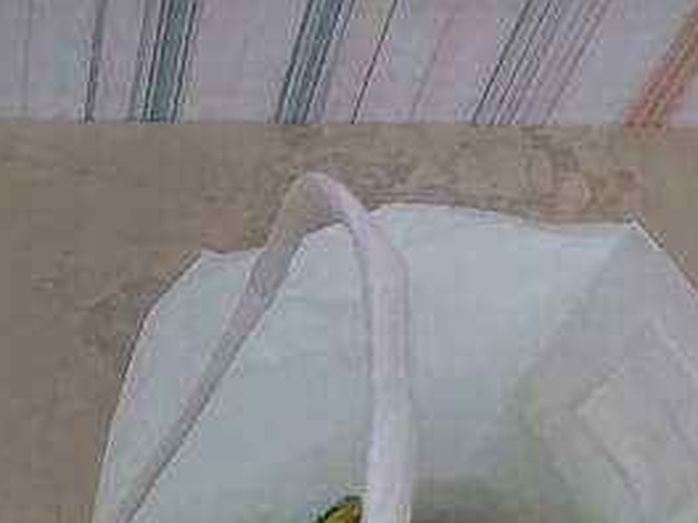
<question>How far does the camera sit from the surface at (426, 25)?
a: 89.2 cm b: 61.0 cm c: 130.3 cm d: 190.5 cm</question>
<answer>b</answer>
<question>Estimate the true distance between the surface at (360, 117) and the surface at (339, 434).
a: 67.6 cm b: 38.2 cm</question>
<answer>b</answer>
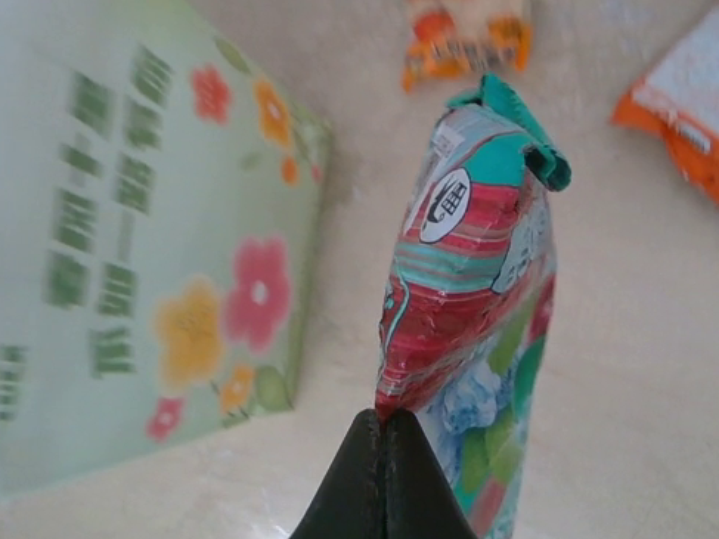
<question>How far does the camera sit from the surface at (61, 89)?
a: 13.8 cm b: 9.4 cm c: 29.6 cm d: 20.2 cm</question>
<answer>d</answer>
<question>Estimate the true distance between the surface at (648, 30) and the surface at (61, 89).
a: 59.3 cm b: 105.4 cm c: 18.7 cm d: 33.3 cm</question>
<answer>d</answer>
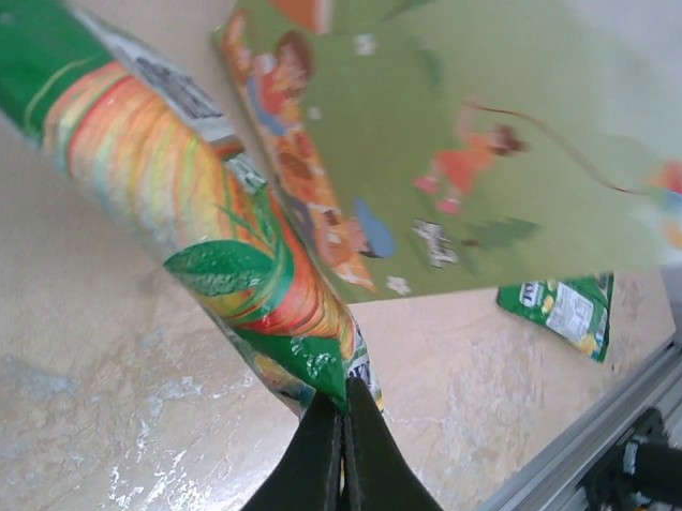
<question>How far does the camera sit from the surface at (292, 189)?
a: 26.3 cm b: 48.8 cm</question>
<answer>a</answer>
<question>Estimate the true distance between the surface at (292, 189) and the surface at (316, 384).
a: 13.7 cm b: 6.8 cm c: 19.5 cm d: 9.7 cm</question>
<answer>c</answer>
